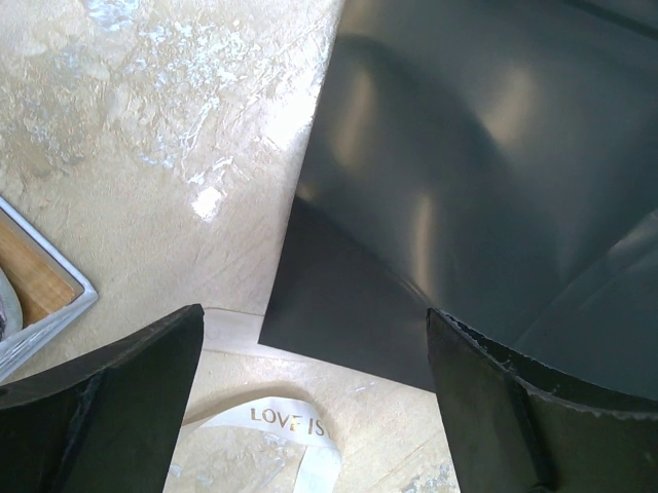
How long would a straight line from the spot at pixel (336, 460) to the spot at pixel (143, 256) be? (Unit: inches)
Just about 6.9 in.
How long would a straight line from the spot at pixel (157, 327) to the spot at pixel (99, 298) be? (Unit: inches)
Just about 5.5 in.
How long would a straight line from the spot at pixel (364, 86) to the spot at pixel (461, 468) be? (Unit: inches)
Just about 7.7 in.
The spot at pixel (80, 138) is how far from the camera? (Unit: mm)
Somewhere near 215 mm.
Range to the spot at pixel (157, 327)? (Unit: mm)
Around 118 mm.
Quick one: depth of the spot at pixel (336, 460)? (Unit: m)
0.256 m or so.
